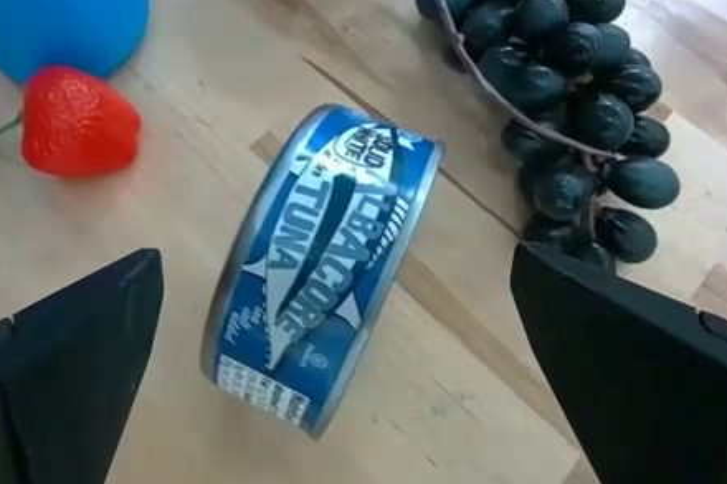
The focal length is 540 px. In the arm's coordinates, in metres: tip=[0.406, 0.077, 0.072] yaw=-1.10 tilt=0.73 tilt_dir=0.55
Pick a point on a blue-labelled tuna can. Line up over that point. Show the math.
Blue-labelled tuna can: at (319, 288)
Going straight down, the gripper lands at: (350, 276)
Gap right in the image ~ -0.006 m
Gap up in the image ~ -0.003 m
Image right, in the arm's axes = (cos(yaw), sin(yaw)) = (cos(-1.10), sin(-1.10)) = (0.454, -0.891)
Image up, in the arm's axes = (-sin(yaw), cos(yaw)) = (0.891, 0.454)
Move = gap right * image right + gap up * image up = -0.006 * (0.454, -0.891) + (-0.003) * (0.891, 0.454) = (-0.005, 0.004) m
Target = tip + move = (0.406, 0.077) + (-0.005, 0.004) = (0.401, 0.081) m
Distance to move = sqrt((-0.005)**2 + 0.004**2) = 0.006 m
Already lined up (within 0.02 m)? 0.006 < 0.02, so yes
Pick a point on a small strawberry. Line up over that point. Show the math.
Small strawberry: at (80, 124)
Going straight down, the gripper lands at: (350, 276)
Gap right in the image ~ -0.089 m
Gap up in the image ~ 0.062 m
Image right, in the arm's axes = (cos(yaw), sin(yaw)) = (cos(-1.10), sin(-1.10)) = (0.454, -0.891)
Image up, in the arm's axes = (-sin(yaw), cos(yaw)) = (0.891, 0.454)
Move = gap right * image right + gap up * image up = -0.089 * (0.454, -0.891) + 0.062 * (0.891, 0.454) = (0.015, 0.107) m
Target = tip + move = (0.406, 0.077) + (0.015, 0.107) = (0.421, 0.184) m
Distance to move = sqrt(0.015**2 + 0.107**2) = 0.108 m
Already lined up (within 0.02 m)? 0.108 >= 0.02, so no
